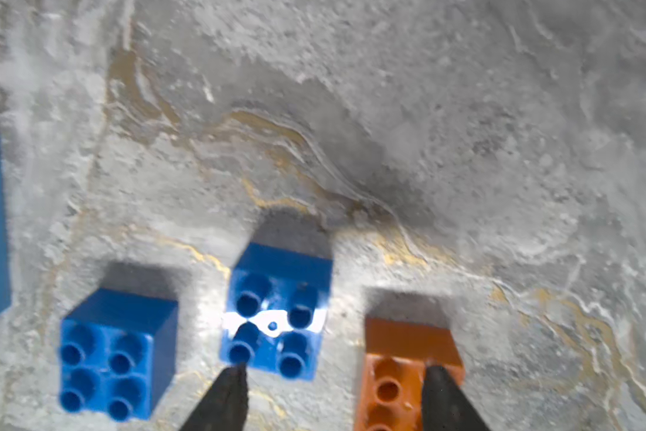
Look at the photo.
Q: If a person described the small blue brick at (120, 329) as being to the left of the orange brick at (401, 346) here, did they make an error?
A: no
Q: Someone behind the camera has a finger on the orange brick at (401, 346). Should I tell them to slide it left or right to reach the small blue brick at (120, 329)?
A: left
